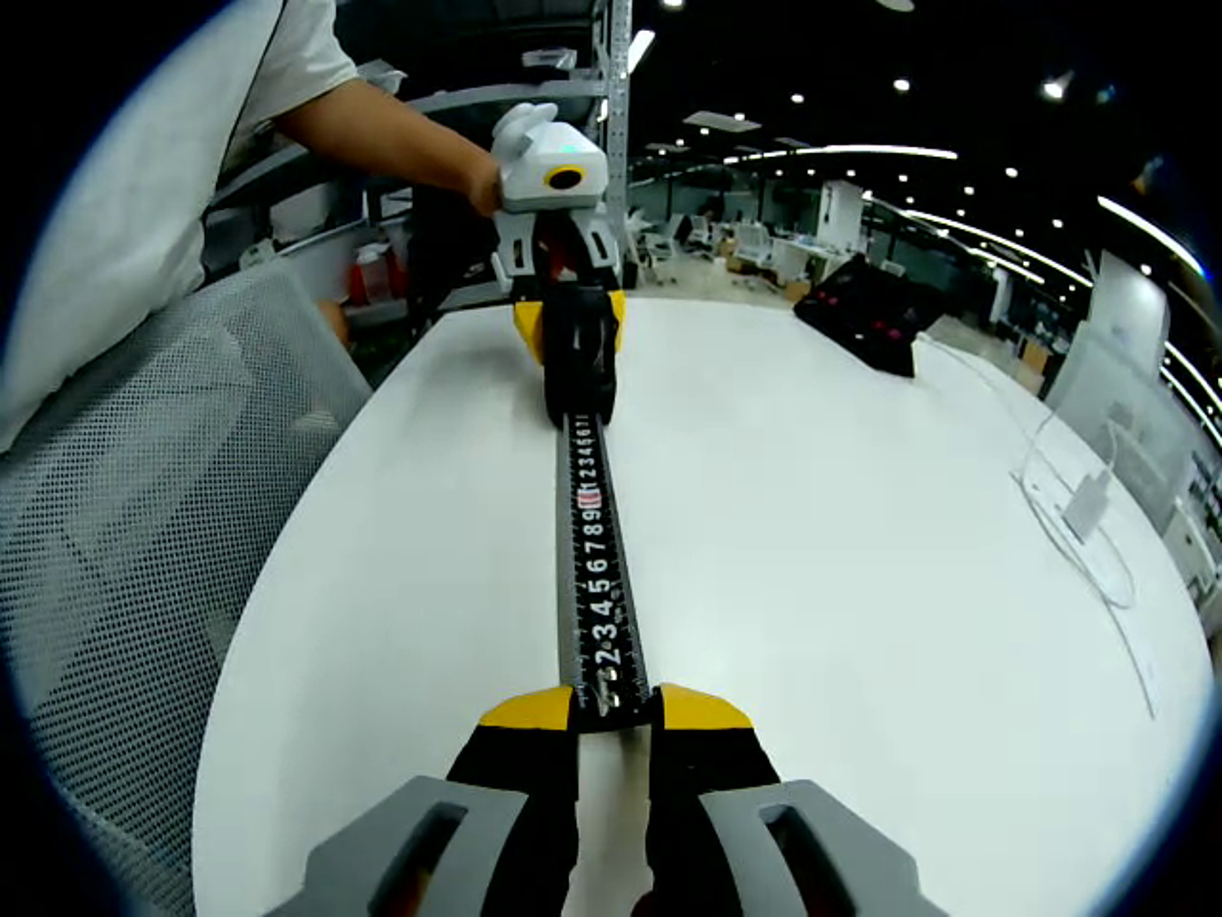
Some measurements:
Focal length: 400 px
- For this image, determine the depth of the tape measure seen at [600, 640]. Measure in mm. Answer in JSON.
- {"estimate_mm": 129}
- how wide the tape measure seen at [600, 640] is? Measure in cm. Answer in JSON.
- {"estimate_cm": 2.8}
